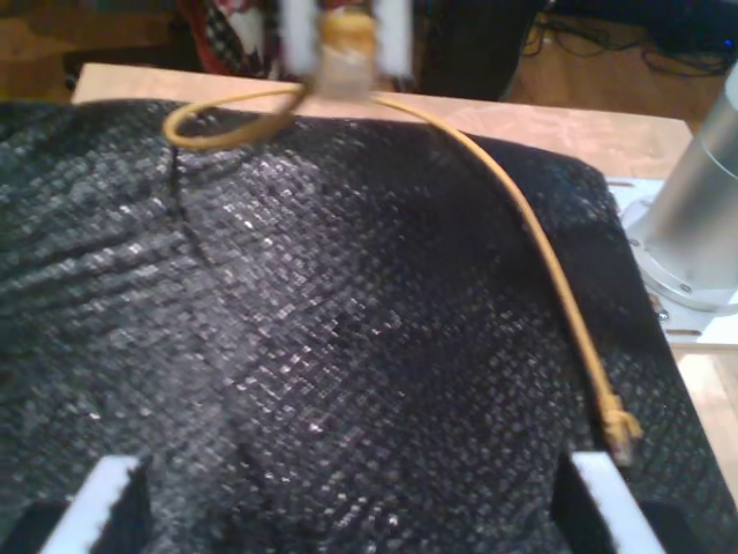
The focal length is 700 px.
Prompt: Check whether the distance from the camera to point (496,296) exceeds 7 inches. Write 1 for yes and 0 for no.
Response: 1

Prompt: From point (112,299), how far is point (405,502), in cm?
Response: Around 19.6 centimeters.

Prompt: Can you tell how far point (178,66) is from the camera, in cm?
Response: Around 167.0 centimeters.

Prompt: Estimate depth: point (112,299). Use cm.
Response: Around 39.7 centimeters.

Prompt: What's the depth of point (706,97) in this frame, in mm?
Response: Around 2186 millimeters.

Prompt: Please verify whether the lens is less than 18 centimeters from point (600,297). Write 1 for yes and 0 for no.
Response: 0

